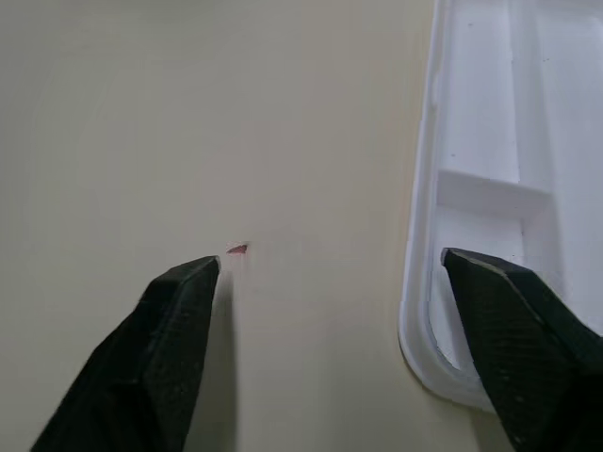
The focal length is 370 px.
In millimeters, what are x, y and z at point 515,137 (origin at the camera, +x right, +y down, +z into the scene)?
(88, -35, 148)

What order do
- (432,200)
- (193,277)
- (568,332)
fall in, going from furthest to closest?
(432,200), (193,277), (568,332)

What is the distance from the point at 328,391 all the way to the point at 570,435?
0.052 m

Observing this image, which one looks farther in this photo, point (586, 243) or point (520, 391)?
point (586, 243)

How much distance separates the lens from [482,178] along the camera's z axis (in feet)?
0.426

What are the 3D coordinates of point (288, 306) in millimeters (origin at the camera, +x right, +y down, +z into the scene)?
(-2, 23, 108)

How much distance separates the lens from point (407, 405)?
0.095m

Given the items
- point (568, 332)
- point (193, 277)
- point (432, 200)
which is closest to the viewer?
point (568, 332)

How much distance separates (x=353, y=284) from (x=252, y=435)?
0.049m

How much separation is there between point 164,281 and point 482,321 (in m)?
0.069

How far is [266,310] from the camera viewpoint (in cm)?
10.7

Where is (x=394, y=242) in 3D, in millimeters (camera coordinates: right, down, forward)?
(31, 5, 119)

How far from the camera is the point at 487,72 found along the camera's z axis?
0.553 ft

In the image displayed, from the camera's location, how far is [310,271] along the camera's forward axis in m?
0.113

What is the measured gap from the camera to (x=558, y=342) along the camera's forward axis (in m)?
0.061

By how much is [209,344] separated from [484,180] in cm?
10.6

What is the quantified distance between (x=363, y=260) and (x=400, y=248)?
1.3cm

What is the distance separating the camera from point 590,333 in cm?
6.1

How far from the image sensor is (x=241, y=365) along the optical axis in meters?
0.099

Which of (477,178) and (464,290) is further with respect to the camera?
(477,178)

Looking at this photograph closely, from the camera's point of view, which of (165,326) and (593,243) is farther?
(593,243)

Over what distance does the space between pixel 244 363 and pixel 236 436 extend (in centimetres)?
1.7

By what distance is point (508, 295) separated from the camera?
2.85 inches
